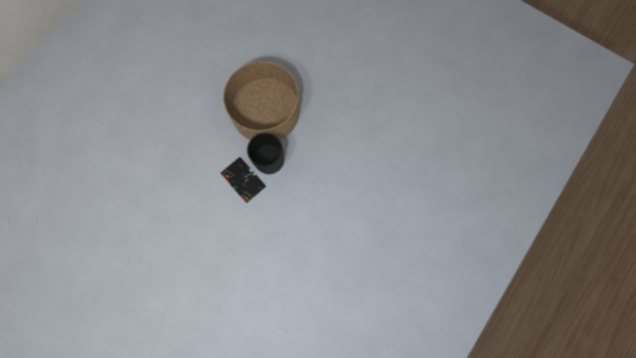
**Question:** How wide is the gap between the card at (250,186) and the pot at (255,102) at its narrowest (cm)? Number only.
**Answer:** 4.1

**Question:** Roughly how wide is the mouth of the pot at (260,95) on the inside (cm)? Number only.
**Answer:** 14.3

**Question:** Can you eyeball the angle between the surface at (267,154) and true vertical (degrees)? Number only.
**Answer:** 90

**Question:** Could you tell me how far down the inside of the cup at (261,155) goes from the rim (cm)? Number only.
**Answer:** 6.5

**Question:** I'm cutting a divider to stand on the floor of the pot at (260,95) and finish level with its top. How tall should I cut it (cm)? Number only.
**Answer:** 7.1

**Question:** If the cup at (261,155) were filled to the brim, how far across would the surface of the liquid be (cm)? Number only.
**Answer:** 6.4

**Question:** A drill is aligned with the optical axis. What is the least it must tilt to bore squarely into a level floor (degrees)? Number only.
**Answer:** 13

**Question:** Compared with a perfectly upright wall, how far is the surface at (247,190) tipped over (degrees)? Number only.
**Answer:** 90

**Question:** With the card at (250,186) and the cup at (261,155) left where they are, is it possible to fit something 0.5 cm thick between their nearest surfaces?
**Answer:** yep

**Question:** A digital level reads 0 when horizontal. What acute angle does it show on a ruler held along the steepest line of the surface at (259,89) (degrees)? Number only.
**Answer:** 0

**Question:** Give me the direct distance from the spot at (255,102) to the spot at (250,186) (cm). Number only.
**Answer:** 18.1

